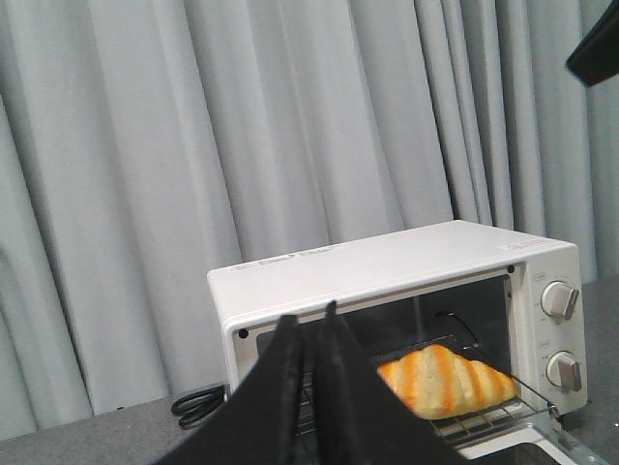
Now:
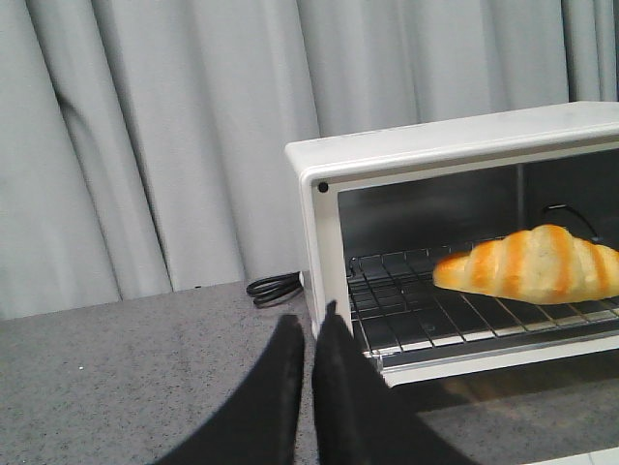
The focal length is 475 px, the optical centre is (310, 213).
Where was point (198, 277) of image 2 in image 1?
[120, 398]
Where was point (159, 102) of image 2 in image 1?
[81, 230]
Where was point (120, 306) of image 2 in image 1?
[36, 438]
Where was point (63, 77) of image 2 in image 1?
out of view
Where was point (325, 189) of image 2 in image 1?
[245, 335]
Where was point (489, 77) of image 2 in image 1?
[384, 194]
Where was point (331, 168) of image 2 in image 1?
[250, 317]
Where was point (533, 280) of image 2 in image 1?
[424, 400]
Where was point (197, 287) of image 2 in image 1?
[119, 408]
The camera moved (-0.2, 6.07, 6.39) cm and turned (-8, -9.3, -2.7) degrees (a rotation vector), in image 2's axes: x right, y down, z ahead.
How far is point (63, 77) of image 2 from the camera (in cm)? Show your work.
Same point in image 1: out of view, so can't triangulate
Depth ≈ 61.2 cm
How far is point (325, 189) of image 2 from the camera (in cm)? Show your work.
Same point in image 1: (245, 335)
Lens distortion: small
Corrected for the turn = (245, 335) rotated by (8, 9.3, 2.7) degrees = (319, 264)
Disparity in y = 264 - 189 = 75 px
Pixels from centre = 264 - 213 = 51 px
Depth = (focal length * move down - pixels from centre * move ahead) / disparity = (475 * 6.07 - 51 * 6.39) / 75 = (2883.25 - 325.89) / 75 = 2557.36 / 75 = 34.1 cm
